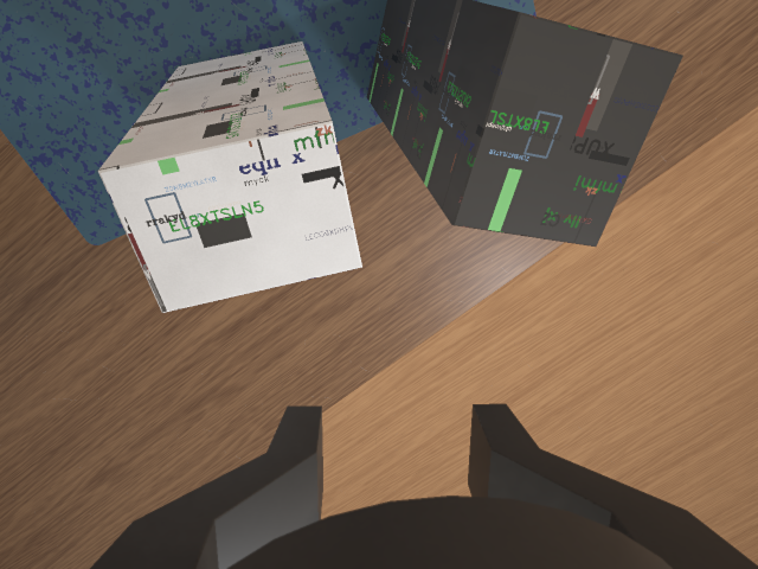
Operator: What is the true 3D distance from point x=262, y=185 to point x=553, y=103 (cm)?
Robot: 12.6 cm
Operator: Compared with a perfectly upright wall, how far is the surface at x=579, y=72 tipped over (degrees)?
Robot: 90 degrees
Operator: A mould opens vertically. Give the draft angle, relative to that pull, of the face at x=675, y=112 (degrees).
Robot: 90 degrees
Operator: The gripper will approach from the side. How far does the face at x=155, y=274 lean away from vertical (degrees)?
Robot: 90 degrees
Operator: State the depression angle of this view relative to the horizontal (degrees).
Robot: 58 degrees
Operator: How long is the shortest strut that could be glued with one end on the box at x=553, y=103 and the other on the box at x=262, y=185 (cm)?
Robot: 4.2 cm
